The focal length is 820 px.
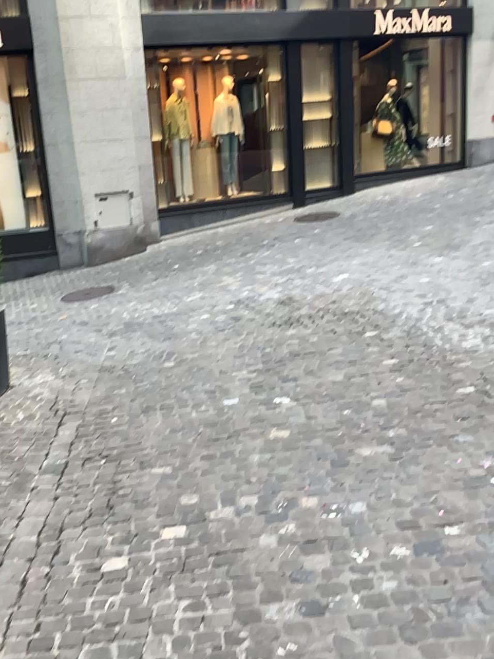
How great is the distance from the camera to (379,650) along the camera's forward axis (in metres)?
2.48

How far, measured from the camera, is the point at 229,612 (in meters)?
2.78

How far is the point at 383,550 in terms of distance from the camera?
3.09 m

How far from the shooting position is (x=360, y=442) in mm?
4245

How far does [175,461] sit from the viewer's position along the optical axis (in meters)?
4.27

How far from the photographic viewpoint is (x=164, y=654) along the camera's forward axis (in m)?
2.57

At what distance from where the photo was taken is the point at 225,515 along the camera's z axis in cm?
354

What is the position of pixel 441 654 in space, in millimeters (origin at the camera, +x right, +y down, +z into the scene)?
(571, 955, 2427)

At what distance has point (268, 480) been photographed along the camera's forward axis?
388 cm

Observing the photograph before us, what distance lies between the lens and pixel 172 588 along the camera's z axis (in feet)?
9.75
